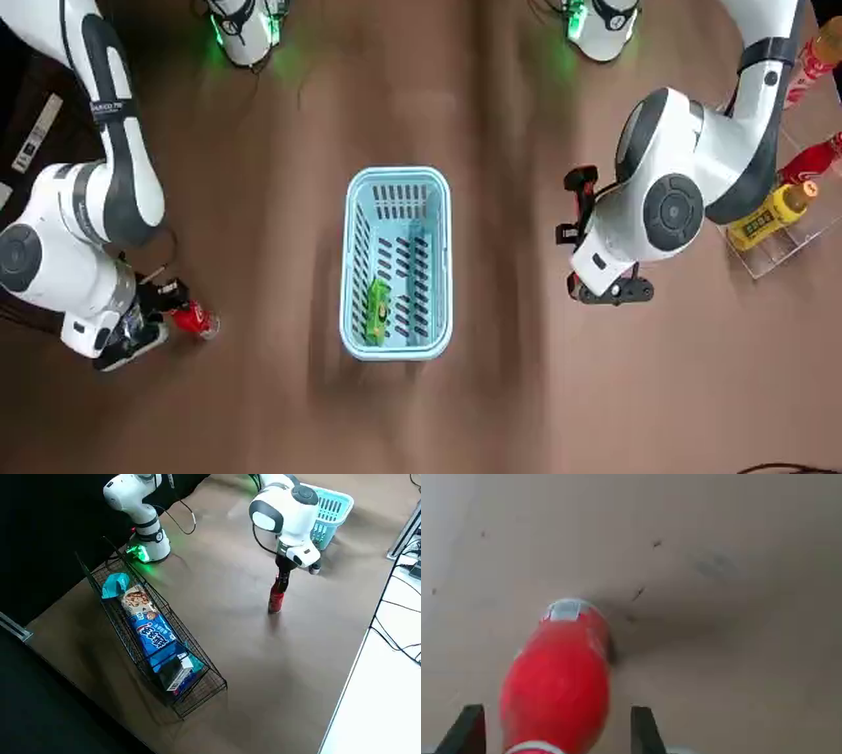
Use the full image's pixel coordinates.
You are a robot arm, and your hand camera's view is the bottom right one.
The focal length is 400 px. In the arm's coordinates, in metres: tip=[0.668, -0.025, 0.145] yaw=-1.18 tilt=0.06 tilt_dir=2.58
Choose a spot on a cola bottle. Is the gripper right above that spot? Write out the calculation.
Cola bottle: at (557, 683)
Spot straight below the gripper: (560, 720)
Error right in the image ≈ -0.002 m
Error up in the image ≈ 0.011 m
Image right, in the arm's axes = (cos(yaw), sin(yaw)) = (cos(-1.18), sin(-1.18)) = (0.381, -0.925)
Image up, in the arm's axes = (-sin(yaw), cos(yaw)) = (0.925, 0.381)
Move = error right × image right + error up × image up = -0.002 × (0.381, -0.925) + 0.011 × (0.925, 0.381) = (0.009, 0.006) m
New position = tip + move = (0.668, -0.025) + (0.009, 0.006) = (0.677, -0.019) m
Length of the move = √(0.009² + 0.006²) = 0.011 m
Lined up (within 0.02 m)? 0.011 < 0.02, so yes
